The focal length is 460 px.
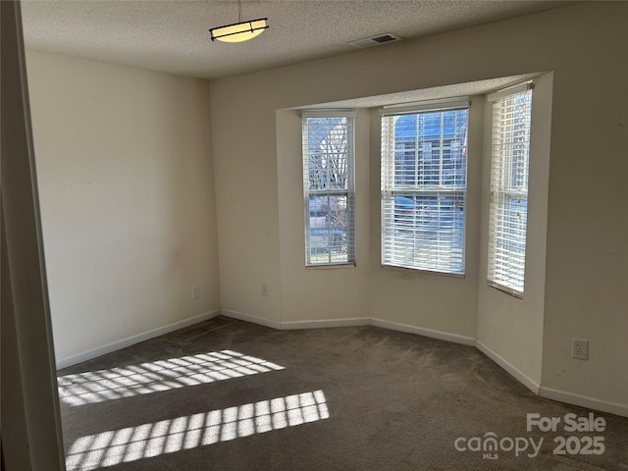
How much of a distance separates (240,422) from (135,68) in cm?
306

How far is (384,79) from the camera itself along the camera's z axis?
11.6ft

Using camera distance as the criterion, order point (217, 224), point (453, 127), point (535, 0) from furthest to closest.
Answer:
point (217, 224), point (453, 127), point (535, 0)

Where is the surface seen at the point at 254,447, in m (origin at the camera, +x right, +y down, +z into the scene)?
(-0.33, 1.17, 2.51)

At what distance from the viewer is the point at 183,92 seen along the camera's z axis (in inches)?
173

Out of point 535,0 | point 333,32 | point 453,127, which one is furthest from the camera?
point 453,127

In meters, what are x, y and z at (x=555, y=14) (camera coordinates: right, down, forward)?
(1.44, -1.32, 2.73)

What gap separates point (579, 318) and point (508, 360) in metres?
0.73

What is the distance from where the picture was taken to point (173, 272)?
4438mm

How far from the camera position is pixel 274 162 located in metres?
4.25

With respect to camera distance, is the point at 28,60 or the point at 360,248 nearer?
the point at 28,60

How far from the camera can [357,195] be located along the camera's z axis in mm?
4297

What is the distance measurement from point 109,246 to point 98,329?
70cm

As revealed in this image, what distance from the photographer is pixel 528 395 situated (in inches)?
118

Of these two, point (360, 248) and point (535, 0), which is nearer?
point (535, 0)

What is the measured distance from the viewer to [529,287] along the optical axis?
122 inches

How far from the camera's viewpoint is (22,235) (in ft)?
2.00

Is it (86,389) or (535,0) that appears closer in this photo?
(535,0)

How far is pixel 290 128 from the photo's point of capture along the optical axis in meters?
4.24

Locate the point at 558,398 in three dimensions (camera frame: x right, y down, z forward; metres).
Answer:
(1.56, 1.04, 2.92)

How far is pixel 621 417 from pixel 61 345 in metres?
3.94

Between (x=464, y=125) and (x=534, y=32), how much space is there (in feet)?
3.20

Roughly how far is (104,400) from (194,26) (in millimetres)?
2529
